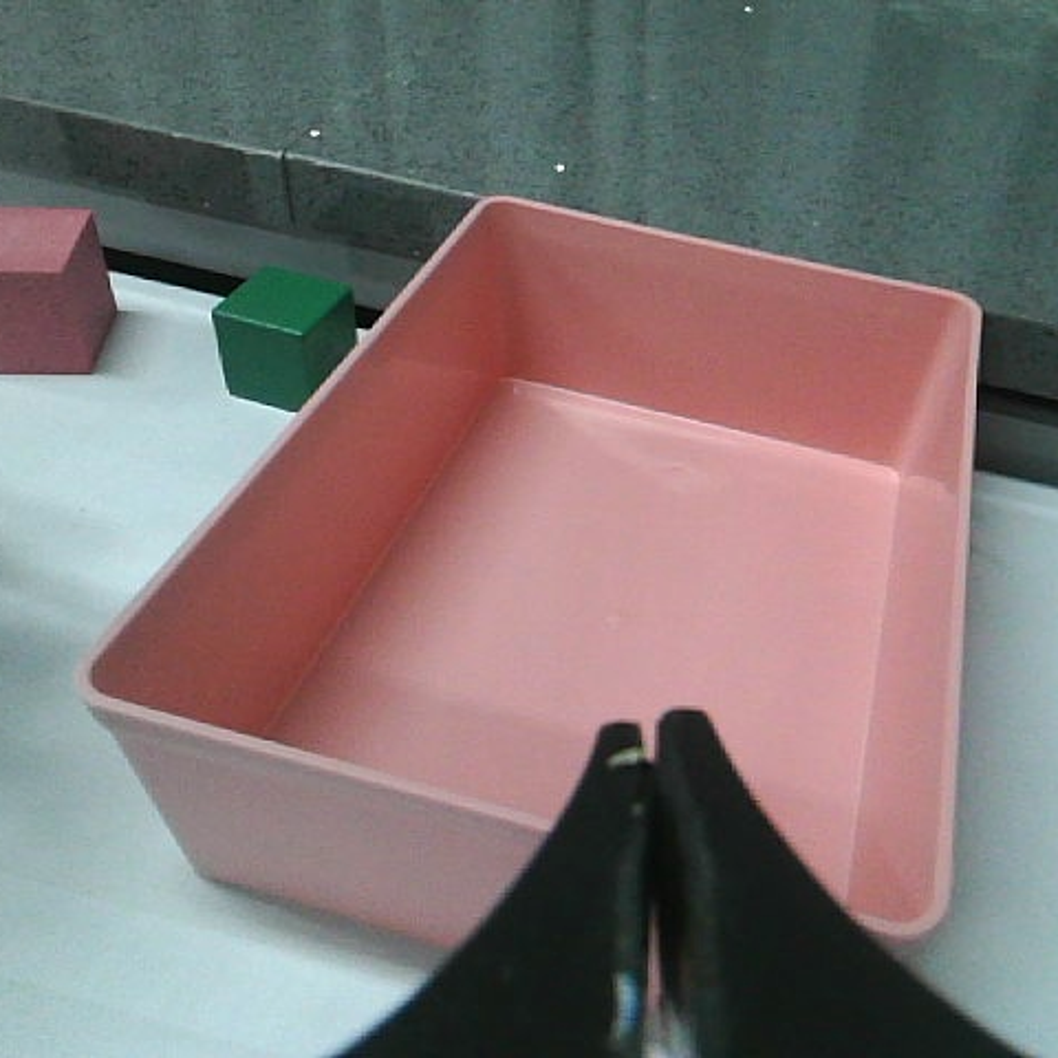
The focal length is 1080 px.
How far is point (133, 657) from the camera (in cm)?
31.6
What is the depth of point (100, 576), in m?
0.46
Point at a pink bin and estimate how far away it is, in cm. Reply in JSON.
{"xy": [627, 472], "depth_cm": 53.5}
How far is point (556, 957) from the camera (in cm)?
7.1
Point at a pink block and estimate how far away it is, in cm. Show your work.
Pixel: (25, 263)
Edge pixels: (33, 208), (33, 371)
Span in the image = 371 - 208 = 163 px
Physical span: about 8.1 cm
Distance = focal length * physical span / span in the image = 1080 * 8.1 / 163 = 53.7 cm
